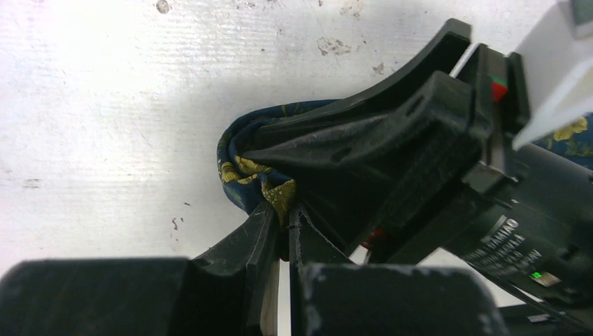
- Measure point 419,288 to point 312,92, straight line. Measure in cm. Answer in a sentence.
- They're about 17.7 centimetres apart.
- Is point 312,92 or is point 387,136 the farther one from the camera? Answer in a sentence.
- The more distant is point 312,92.
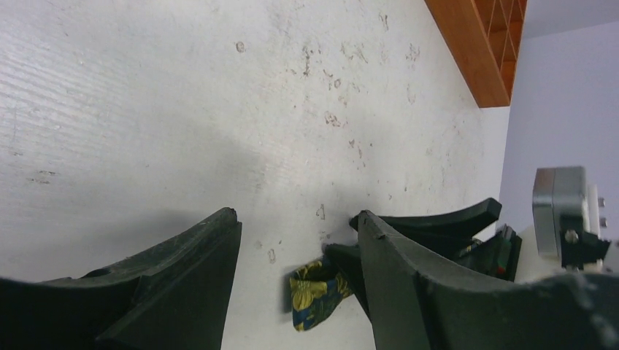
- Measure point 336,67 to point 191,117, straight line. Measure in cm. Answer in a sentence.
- They're about 14.2 centimetres apart.
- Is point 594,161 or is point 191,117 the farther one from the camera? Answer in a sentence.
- The more distant is point 594,161.
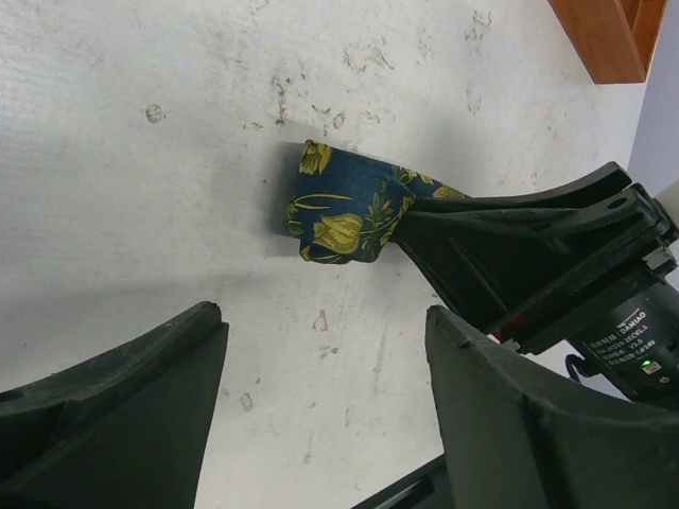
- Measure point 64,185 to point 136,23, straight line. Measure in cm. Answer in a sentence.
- They're about 6.2 centimetres apart.
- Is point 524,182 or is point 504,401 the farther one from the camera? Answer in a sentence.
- The more distant is point 524,182.
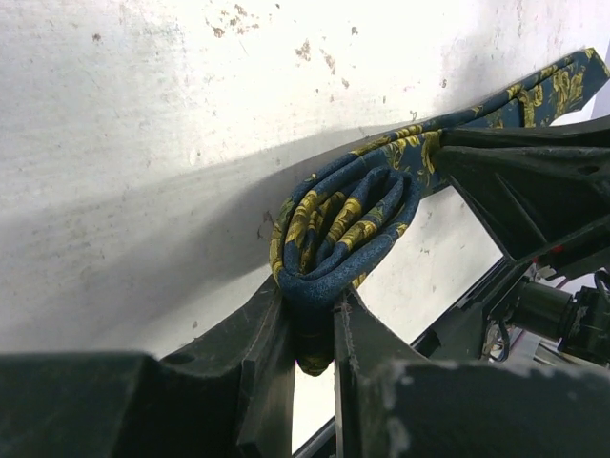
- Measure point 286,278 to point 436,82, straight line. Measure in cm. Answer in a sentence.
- They're about 18.4 centimetres apart.
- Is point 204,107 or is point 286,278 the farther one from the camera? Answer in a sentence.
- The more distant is point 204,107.
